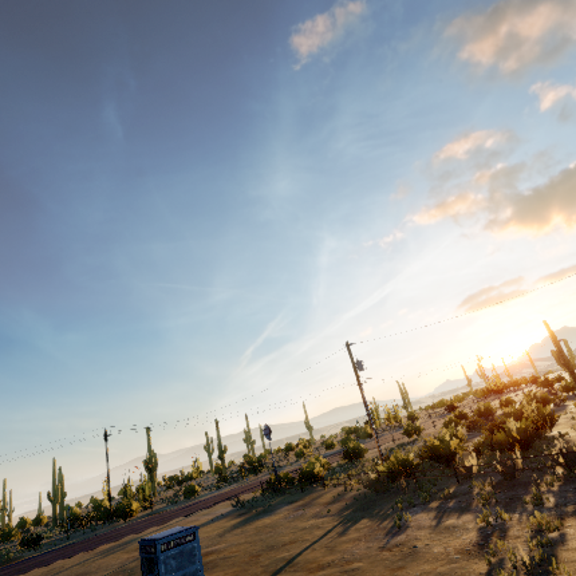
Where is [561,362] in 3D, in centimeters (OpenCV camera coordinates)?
(3069, 819, 5036)

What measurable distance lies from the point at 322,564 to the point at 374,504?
7.67m

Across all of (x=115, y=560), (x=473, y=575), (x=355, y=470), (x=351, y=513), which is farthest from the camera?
(x=355, y=470)

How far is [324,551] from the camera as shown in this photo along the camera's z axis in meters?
16.3

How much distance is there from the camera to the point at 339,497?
2580 centimetres

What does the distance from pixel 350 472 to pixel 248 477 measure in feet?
73.1

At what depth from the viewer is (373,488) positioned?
82.8 feet

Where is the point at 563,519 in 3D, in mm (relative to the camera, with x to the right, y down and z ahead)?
(8032, 6714, 13568)

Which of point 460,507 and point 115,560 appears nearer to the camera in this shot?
point 460,507

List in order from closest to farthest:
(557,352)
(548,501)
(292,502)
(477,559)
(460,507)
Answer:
(477,559), (548,501), (460,507), (292,502), (557,352)

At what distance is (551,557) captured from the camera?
11112 millimetres

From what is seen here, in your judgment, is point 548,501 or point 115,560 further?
point 115,560

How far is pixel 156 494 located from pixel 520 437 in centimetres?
5170

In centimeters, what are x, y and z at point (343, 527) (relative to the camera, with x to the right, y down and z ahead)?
(225, 988, 1899)

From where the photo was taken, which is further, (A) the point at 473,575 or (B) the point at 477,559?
(B) the point at 477,559

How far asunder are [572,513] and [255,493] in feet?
85.1

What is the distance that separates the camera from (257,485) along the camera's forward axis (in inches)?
1626

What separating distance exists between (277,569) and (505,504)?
8.35 m

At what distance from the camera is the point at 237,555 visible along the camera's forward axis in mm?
18838

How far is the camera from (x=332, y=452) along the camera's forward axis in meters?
58.9

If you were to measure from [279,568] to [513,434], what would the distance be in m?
16.4

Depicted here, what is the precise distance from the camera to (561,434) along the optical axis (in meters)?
26.2

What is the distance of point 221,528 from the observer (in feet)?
83.0
